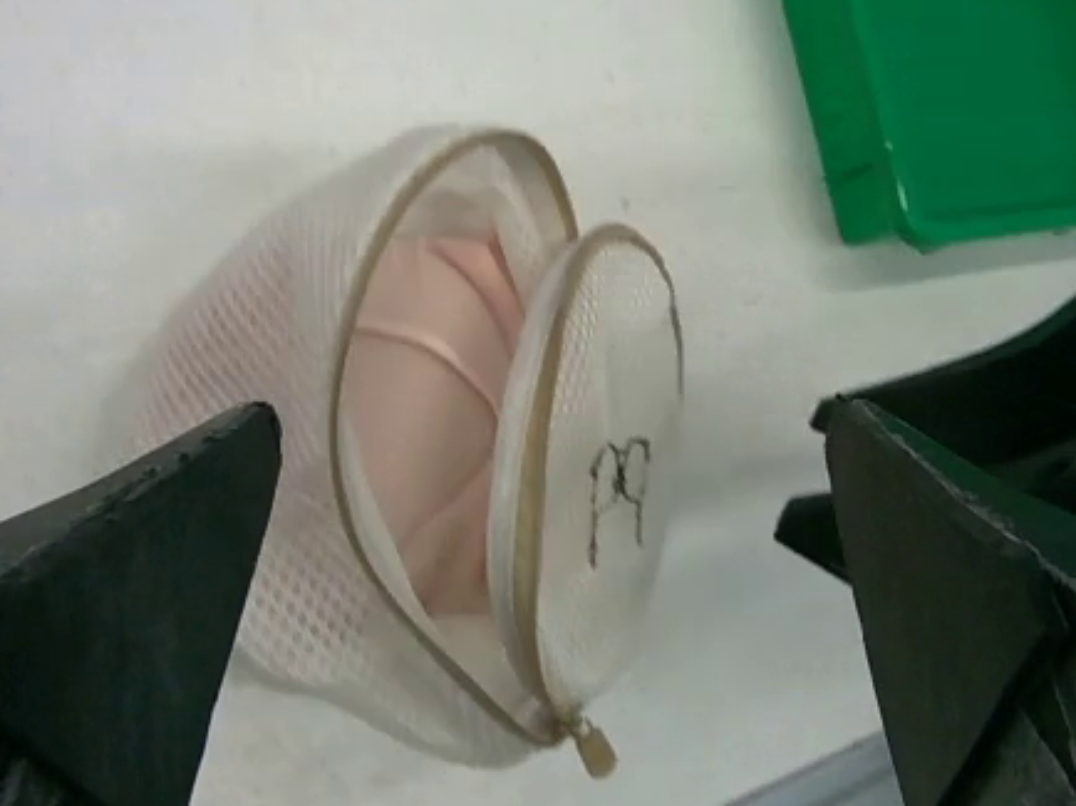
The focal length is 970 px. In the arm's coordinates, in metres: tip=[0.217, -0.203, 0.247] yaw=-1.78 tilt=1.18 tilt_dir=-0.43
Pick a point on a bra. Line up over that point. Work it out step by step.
Bra: at (427, 425)
Going straight down, the gripper lands at: (288, 492)
Offset right in the image ≈ 0.017 m
Offset up in the image ≈ 0.014 m
Image right, in the arm's axes = (cos(yaw), sin(yaw)) = (cos(-1.78), sin(-1.78)) = (-0.208, -0.978)
Image up, in the arm's axes = (-sin(yaw), cos(yaw)) = (0.978, -0.208)
Move = offset right × image right + offset up × image up = 0.017 × (-0.208, -0.978) + 0.014 × (0.978, -0.208) = (0.010, -0.020) m
Target = tip + move = (0.217, -0.203) + (0.010, -0.020) = (0.227, -0.223) m
Length of the move = √(0.010² + (-0.020)²) = 0.022 m
Lined up to begin with (within 0.02 m)? 0.022 ≥ 0.02, so no
